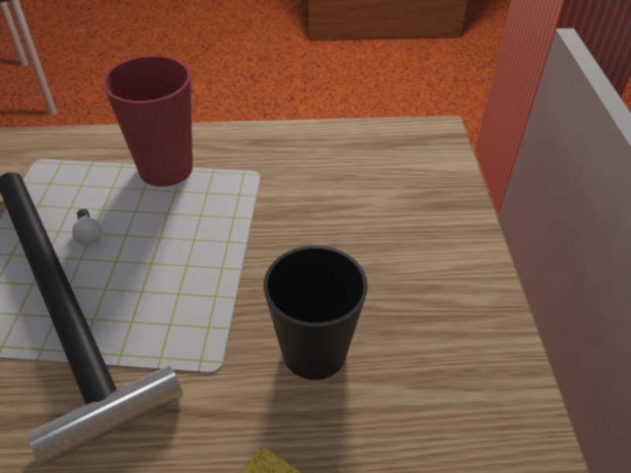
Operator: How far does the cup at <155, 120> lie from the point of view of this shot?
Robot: 23.7 inches
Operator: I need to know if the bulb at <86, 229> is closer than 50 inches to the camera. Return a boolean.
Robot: true
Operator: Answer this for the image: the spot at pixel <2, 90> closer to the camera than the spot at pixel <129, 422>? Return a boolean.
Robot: false
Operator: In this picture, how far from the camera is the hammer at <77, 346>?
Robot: 19.9 inches
